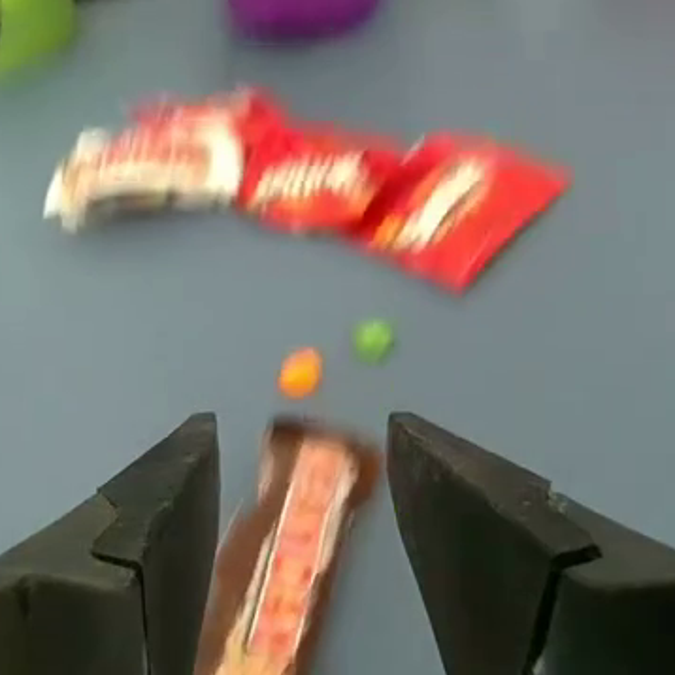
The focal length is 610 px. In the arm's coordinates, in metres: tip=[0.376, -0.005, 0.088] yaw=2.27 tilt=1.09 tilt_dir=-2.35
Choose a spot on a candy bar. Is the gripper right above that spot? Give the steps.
Candy bar: pixel (289, 547)
Spot straight below the gripper: (340, 621)
Error right in the picture ≈ -0.011 m
Error up in the picture ≈ 0.013 m
Picture right, in the arm's axes = (cos(yaw), sin(yaw)) = (cos(2.27), sin(2.27)) = (-0.644, 0.765)
Picture up, in the arm's axes = (-sin(yaw), cos(yaw)) = (-0.765, -0.644)
Move = error right * picture right + error up * picture up = -0.011 * (-0.644, 0.765) + 0.013 * (-0.765, -0.644) = (-0.003, -0.017) m
Goal = tip + move = (0.376, -0.005) + (-0.003, -0.017) = (0.373, -0.022) m
Distance to move = sqrt((-0.003)^2 + (-0.017)^2) = 0.017 m
Lined up (within 0.02 m)? 0.017 < 0.02, so yes
